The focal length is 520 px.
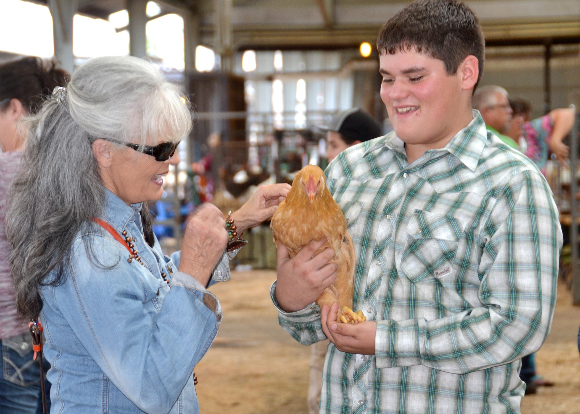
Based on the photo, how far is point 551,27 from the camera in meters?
14.7

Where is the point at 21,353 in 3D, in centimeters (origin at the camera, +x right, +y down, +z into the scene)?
(-101, 55, 196)

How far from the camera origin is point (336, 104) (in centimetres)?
1858

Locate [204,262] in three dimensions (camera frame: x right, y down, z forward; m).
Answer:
(-0.23, 0.15, 1.41)

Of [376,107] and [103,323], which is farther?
[376,107]

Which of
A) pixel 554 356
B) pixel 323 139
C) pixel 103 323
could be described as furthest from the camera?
pixel 323 139

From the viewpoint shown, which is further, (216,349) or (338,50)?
(338,50)

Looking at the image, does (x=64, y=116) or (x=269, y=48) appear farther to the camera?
(x=269, y=48)

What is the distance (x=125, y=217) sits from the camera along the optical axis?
1.47m

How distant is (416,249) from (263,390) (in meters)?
3.27

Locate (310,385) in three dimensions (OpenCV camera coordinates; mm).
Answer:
(137, 1199, 3492)

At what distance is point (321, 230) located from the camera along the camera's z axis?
5.18 feet

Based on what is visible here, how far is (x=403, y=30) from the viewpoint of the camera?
4.84 feet

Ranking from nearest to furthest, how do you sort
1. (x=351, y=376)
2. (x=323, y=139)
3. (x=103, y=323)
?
(x=103, y=323) → (x=351, y=376) → (x=323, y=139)

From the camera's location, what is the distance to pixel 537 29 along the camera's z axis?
14.8 meters

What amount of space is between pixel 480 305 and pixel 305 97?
18.1 metres

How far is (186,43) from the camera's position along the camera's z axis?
1539 centimetres

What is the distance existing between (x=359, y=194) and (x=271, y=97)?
58.3ft

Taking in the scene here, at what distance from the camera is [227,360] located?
5.05 metres

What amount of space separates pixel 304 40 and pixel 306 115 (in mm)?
2278

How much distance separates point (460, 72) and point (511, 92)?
16.8 meters

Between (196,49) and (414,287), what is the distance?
16.1 m

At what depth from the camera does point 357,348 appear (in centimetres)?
142
